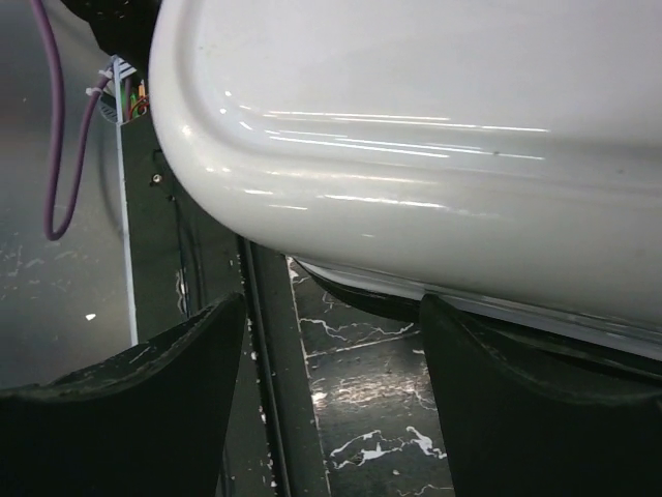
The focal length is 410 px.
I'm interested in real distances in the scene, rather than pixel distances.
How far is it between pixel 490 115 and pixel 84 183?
479mm

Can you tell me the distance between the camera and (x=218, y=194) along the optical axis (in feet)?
0.352

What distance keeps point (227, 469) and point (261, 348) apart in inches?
4.00

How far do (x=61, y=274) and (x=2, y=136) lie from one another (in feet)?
0.725

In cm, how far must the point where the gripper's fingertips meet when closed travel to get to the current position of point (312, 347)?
18.6

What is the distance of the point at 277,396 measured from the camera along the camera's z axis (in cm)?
33.0

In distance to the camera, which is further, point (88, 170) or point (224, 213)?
point (88, 170)

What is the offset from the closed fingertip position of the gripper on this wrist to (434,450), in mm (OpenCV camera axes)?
(72, 119, 133)

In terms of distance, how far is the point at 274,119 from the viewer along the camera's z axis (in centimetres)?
10.2

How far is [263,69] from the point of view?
10.2cm

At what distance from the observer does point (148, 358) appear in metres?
0.088

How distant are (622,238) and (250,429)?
317 mm

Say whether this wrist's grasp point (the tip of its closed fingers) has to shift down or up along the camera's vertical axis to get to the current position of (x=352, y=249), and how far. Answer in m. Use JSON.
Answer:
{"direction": "up", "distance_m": 0.020}

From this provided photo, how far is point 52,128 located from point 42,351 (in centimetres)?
25.3

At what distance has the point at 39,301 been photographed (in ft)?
1.420

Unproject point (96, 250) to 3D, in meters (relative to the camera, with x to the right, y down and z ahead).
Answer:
(-0.249, -0.003, 0.419)

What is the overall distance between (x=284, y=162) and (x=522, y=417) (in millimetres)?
75

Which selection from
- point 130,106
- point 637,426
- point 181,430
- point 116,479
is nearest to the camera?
point 637,426

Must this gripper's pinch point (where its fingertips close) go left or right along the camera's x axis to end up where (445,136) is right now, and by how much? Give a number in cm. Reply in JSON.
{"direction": "right", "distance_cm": 2.5}

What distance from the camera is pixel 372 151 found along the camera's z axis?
9.1cm

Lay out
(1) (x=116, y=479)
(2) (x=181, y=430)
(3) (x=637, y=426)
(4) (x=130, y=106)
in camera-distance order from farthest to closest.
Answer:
(4) (x=130, y=106) > (2) (x=181, y=430) > (1) (x=116, y=479) > (3) (x=637, y=426)

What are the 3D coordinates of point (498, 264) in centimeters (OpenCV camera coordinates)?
(3.6, 0.3, 8.8)

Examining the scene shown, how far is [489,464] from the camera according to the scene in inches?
3.40

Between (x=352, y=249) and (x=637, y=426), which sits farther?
(x=352, y=249)

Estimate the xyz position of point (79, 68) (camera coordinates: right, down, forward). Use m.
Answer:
(-0.307, -0.221, 0.480)

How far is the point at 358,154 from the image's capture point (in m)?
0.092

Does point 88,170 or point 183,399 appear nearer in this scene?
point 183,399
